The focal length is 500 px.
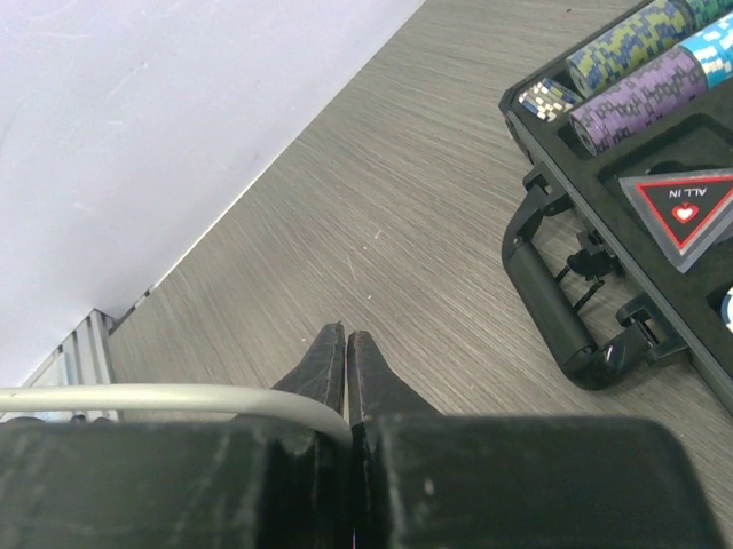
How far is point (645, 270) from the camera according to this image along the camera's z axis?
0.264 m

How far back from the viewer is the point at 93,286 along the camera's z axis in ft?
2.255

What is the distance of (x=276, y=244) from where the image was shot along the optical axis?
546 mm

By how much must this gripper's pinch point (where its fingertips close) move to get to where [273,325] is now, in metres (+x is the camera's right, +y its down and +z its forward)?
(-0.084, 0.030, 0.330)

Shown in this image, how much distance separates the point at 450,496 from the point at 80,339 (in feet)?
2.513

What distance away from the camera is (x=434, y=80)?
542 mm

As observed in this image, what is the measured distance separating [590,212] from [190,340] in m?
0.422

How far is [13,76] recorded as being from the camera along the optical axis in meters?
0.527

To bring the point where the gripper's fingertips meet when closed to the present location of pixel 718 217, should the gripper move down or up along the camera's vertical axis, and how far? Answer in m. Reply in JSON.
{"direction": "up", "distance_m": 0.049}

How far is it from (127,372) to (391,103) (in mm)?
439

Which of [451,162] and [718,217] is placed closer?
[718,217]

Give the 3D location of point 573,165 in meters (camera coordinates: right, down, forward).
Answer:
(0.134, -0.071, 0.325)

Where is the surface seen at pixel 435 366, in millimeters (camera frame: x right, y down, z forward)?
(50, 67, 362)

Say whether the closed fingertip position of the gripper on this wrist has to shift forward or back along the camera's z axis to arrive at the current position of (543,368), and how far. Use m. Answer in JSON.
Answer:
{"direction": "forward", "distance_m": 0.170}

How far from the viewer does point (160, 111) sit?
2.040 ft

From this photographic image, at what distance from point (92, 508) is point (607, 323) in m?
0.320

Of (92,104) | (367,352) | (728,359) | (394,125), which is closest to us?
(367,352)

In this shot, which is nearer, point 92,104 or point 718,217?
point 718,217

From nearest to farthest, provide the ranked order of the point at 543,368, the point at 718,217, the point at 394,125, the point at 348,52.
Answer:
the point at 718,217, the point at 543,368, the point at 394,125, the point at 348,52

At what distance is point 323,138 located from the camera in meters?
0.604

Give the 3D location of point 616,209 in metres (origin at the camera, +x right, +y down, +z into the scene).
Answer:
(0.146, -0.038, 0.292)

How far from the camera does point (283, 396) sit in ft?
0.298

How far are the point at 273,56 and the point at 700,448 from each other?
2.065ft

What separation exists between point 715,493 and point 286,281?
0.376 meters

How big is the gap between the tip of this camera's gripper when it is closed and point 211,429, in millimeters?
116

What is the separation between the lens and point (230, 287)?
0.549 metres

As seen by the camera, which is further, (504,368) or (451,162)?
(451,162)
